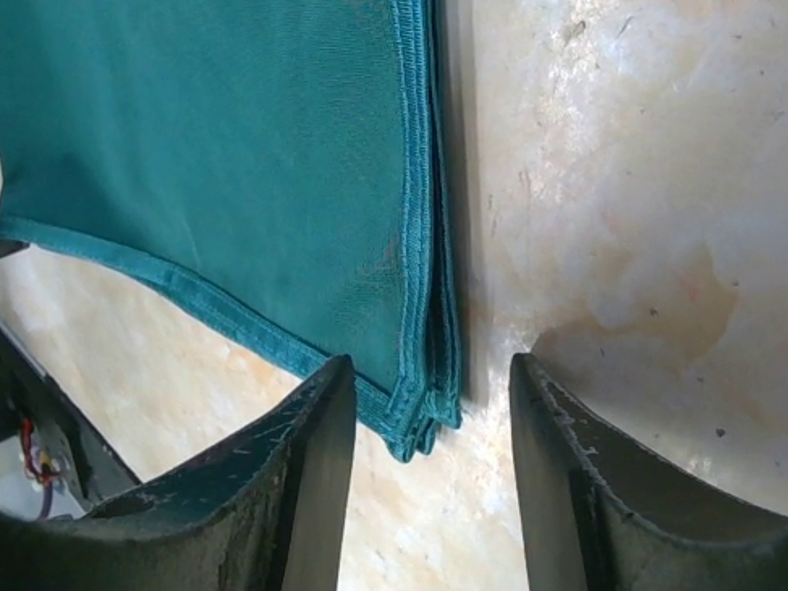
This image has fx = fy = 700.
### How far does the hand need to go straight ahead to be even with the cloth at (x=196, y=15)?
9.1 cm or so.

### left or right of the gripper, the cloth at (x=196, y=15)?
My answer: left.

